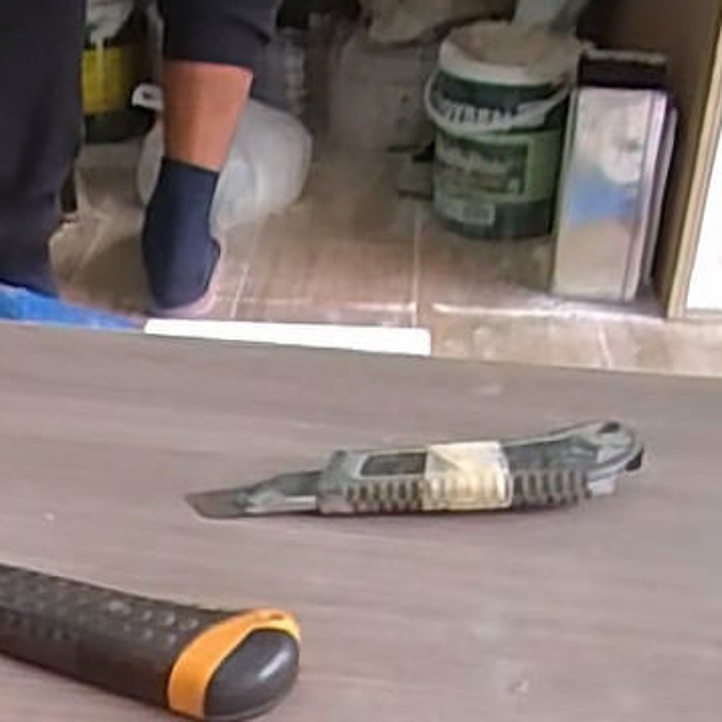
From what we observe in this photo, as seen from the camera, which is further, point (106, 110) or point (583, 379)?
point (106, 110)

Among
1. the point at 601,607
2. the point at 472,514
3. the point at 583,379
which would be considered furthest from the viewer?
the point at 583,379

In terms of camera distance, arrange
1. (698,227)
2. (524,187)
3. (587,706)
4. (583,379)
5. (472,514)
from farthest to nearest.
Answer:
(524,187), (698,227), (583,379), (472,514), (587,706)

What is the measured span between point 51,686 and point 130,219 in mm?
1293

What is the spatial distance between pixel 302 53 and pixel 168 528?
1.49 m

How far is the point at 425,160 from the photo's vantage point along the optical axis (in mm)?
1713

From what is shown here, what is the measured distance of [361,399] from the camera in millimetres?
523

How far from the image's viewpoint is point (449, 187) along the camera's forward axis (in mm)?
1554

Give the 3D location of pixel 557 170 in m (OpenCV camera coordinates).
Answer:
(0.225, -0.218, 1.452)

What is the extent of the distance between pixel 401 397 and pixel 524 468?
92 mm

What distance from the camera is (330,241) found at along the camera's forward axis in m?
1.53

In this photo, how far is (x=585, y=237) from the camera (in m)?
1.43

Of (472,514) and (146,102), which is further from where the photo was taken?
(146,102)

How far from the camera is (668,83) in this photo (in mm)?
1330

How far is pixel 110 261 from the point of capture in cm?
151.5

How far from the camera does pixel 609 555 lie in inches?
16.92

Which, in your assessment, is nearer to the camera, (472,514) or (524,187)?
(472,514)

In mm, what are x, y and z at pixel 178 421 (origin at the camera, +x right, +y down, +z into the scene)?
(-76, 25, 504)

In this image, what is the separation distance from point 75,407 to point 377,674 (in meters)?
0.20

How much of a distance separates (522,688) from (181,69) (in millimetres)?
980

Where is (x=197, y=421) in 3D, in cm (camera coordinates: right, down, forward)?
(-6.8, 2.5, 50.4)

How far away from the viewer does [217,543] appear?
0.43m

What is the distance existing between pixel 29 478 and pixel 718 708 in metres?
0.26
